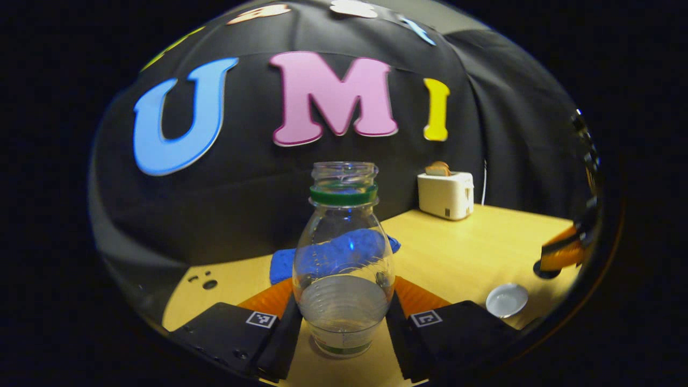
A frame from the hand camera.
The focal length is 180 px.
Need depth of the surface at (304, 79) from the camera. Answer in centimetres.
It's roughly 32.1 centimetres from the lens.
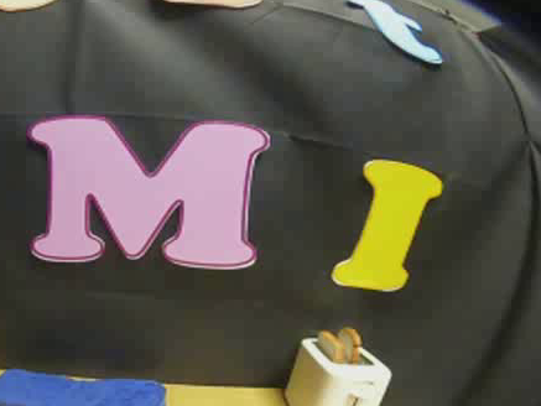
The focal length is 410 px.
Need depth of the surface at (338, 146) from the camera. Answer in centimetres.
It's roughly 74.7 centimetres from the lens.
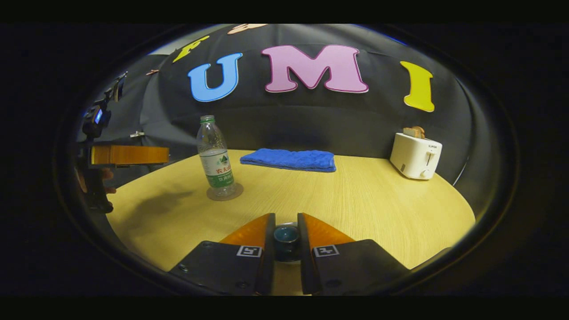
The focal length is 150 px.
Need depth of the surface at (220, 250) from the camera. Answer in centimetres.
It's roughly 6.3 centimetres from the lens.
